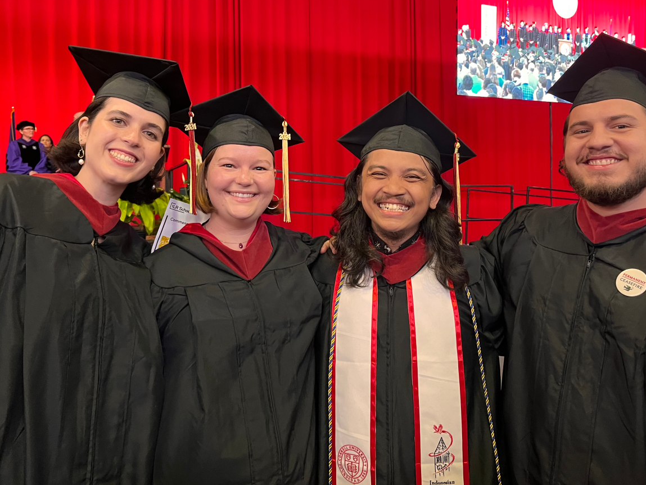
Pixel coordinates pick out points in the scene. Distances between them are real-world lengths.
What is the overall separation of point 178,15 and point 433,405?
309 inches

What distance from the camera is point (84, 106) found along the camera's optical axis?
25.5ft

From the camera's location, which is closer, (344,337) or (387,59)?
(344,337)

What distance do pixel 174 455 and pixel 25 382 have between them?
2.02 ft

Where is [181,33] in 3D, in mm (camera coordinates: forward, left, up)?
(8084, 2247, 3331)

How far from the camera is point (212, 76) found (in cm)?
829

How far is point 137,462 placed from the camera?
1870mm

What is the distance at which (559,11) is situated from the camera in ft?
29.9

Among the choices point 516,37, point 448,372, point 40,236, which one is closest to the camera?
point 40,236

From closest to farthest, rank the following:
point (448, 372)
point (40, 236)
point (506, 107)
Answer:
point (40, 236)
point (448, 372)
point (506, 107)

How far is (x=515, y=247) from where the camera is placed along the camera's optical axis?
2.18 metres

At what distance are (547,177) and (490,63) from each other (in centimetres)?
380

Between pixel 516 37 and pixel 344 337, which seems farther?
pixel 516 37

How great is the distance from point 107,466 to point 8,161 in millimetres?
7090

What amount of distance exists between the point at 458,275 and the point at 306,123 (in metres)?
7.21

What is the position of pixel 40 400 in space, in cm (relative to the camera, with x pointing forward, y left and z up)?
(166, 91, -51)

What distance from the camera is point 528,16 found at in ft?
29.0

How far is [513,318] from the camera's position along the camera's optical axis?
212 centimetres

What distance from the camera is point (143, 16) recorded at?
786 centimetres

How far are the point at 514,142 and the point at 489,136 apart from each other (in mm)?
648

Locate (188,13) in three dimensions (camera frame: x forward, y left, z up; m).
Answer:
(8.09, 2.14, 3.65)

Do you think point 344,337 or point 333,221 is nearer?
point 344,337

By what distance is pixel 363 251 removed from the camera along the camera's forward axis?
2228 millimetres
